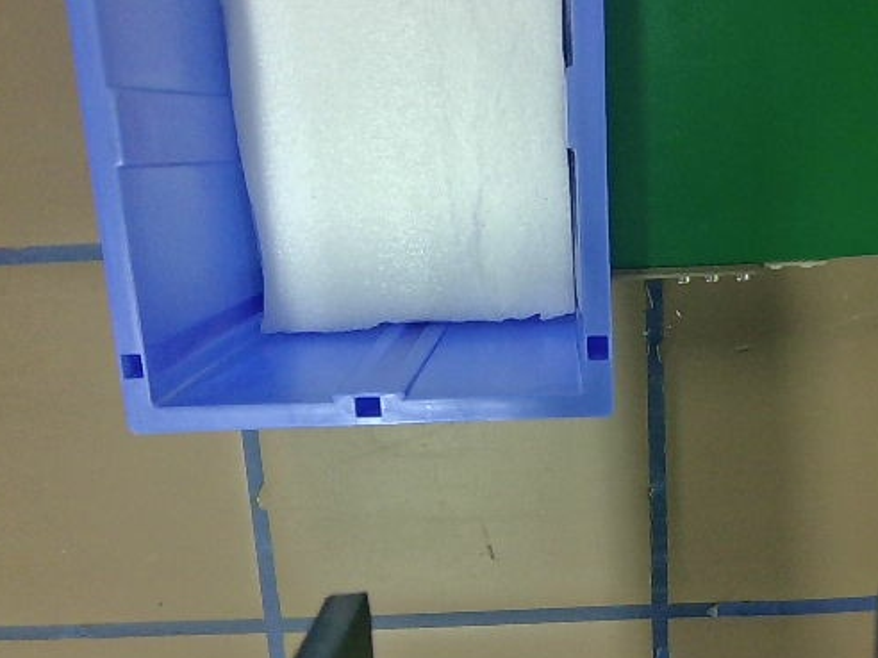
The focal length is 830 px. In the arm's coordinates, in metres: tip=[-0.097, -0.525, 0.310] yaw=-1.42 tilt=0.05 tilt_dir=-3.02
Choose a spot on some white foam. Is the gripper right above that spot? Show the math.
White foam: pixel (395, 29)
Going straight down, the gripper lands at: (586, 382)
Error right in the picture ≈ -0.088 m
Error up in the picture ≈ 0.157 m
Picture right, in the arm's axes = (cos(yaw), sin(yaw)) = (cos(-1.42), sin(-1.42)) = (0.150, -0.989)
Picture up, in the arm's axes = (-sin(yaw), cos(yaw)) = (0.989, 0.150)
Move = error right × picture right + error up × picture up = -0.088 × (0.150, -0.989) + 0.157 × (0.989, 0.150) = (0.142, 0.111) m
Goal = tip + move = (-0.097, -0.525) + (0.142, 0.111) = (0.045, -0.414) m
Distance to move = √(0.142² + 0.111²) = 0.180 m
Lined up (within 0.02 m)? 0.180 ≥ 0.02, so no
